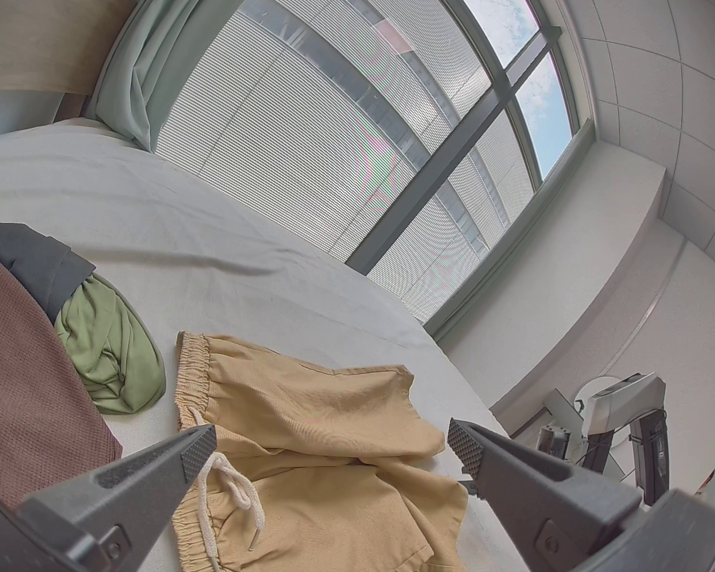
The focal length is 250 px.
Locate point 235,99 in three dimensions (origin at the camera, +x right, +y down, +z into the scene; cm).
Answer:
(-47.2, -77.9, 80.6)

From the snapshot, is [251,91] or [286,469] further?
[251,91]

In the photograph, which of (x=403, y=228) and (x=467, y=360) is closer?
(x=403, y=228)

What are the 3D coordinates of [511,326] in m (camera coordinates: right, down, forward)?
(1.246, 0.308, 1.834)

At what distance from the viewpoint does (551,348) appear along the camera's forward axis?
160.1 cm

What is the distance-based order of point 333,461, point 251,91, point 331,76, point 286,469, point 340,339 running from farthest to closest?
point 331,76, point 251,91, point 340,339, point 333,461, point 286,469

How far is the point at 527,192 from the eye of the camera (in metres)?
1.928

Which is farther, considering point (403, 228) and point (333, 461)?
point (403, 228)

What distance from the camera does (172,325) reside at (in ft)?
0.847

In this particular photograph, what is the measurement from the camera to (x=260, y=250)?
67.6 centimetres

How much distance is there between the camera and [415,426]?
0.416 m

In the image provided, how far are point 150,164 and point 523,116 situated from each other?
2.222 metres

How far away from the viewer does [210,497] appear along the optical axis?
12.5 centimetres

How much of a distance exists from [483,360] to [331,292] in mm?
1647

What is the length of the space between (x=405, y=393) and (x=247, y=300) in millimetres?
381

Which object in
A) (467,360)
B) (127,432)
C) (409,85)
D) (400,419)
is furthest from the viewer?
(467,360)

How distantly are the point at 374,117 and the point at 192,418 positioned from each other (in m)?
1.411

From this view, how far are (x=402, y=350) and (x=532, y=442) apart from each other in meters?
2.163

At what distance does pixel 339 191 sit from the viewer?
1301 mm

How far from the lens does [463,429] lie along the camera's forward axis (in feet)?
0.272

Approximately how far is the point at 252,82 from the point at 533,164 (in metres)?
2.119

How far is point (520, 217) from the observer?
1899mm

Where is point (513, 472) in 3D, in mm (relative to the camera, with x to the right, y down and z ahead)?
(45, 51, 53)
